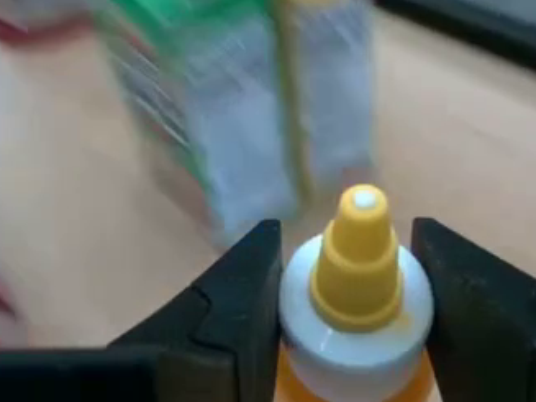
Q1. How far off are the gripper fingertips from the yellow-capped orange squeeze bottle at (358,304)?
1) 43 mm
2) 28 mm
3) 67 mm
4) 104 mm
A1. 2

